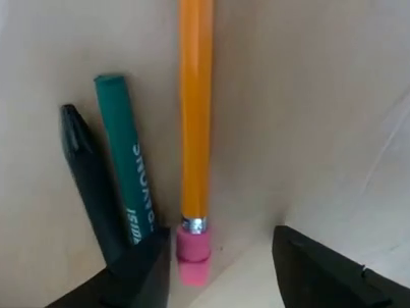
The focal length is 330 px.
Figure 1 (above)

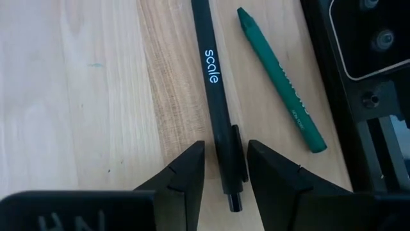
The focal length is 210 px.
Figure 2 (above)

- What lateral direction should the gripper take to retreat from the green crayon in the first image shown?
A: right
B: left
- A
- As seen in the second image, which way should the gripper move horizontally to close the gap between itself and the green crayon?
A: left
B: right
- B
